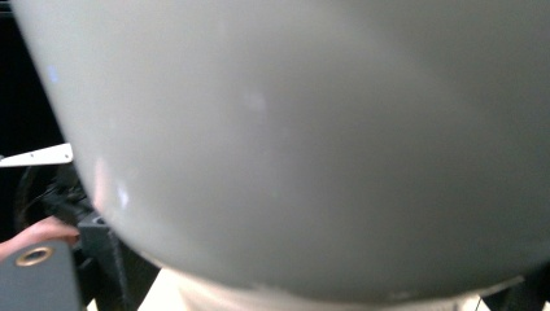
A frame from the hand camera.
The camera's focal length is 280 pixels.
Question: The spot at (70, 170) closer than 0.89 m to the lens? Answer yes or no.
Answer: Yes.

Question: The spot at (53, 179) closer than 0.85 m to the lens? Answer yes or no.
Answer: Yes.

Question: The spot at (57, 196) closer than 0.8 m to the lens? Answer yes or no.
Answer: Yes.

